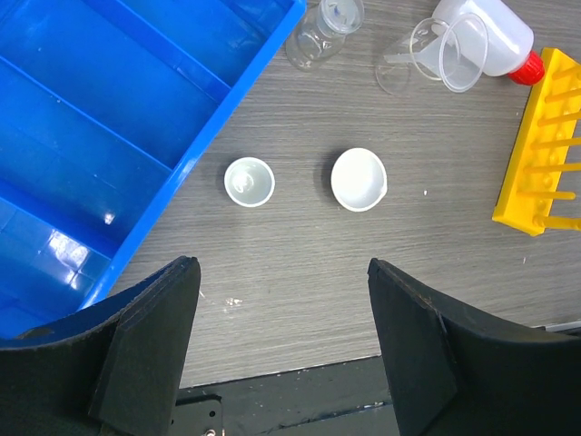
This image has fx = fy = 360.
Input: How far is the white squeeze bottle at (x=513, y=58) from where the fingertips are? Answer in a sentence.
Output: From the end effector fingertips to the white squeeze bottle at (x=513, y=58) it is 39.9 centimeters.
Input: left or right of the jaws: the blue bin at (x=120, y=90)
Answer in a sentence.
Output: For alignment with the blue bin at (x=120, y=90), the direction of travel is left.
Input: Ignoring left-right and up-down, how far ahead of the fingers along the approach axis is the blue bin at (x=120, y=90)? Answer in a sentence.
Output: In the pointing direction, the distance still to close between the jaws and the blue bin at (x=120, y=90) is 21.2 centimeters.
